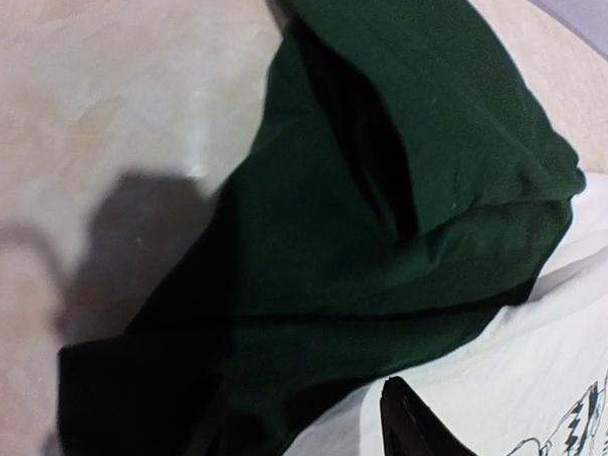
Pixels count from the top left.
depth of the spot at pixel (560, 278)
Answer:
0.164 meters or so.
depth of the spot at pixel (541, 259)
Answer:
0.153 meters or so.
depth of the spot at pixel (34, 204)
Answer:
0.080 meters or so.
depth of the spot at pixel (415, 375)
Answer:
0.124 meters or so.
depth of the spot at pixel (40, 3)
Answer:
0.077 meters or so.
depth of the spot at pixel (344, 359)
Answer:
0.108 meters or so.
